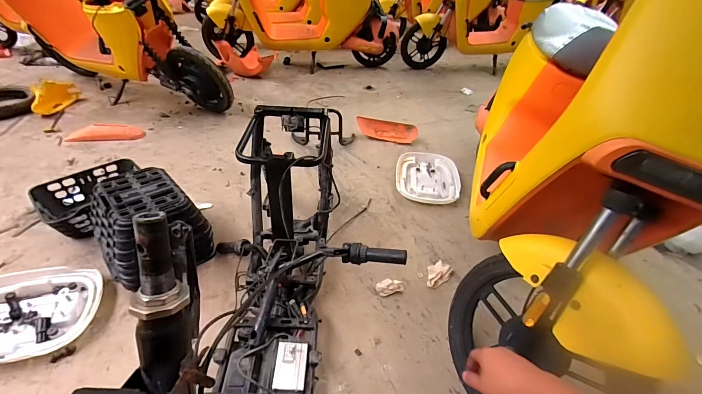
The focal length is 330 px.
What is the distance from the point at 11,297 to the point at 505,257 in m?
1.308

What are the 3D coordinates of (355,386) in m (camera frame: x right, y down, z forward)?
(0.011, 0.460, 0.802)

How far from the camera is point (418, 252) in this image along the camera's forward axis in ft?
3.886

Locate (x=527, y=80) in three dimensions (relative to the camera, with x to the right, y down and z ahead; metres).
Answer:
(0.580, -0.382, 1.088)

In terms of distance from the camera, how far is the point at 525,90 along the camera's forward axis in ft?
3.594

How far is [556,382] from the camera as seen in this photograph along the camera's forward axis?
1.485 ft

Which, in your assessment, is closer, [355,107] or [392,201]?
[392,201]

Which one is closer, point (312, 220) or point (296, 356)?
point (296, 356)

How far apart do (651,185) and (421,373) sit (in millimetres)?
636

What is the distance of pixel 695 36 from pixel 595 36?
1.589 ft

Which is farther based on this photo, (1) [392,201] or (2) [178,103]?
(2) [178,103]

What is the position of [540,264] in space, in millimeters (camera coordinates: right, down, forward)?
(368, 131, 644)

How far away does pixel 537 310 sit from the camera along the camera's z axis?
0.615m

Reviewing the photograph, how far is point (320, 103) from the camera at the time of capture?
2.339 meters

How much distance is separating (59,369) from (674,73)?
1.375m

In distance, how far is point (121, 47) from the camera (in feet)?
5.733

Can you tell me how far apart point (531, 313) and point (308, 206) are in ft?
3.055

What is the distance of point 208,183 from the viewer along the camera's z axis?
1462mm

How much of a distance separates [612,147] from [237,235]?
1.075 m

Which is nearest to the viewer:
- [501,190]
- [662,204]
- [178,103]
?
[662,204]

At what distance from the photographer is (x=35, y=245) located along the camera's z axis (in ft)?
3.689

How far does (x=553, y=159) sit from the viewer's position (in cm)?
58.9

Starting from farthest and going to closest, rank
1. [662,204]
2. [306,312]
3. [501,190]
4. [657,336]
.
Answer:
[306,312] → [501,190] → [662,204] → [657,336]
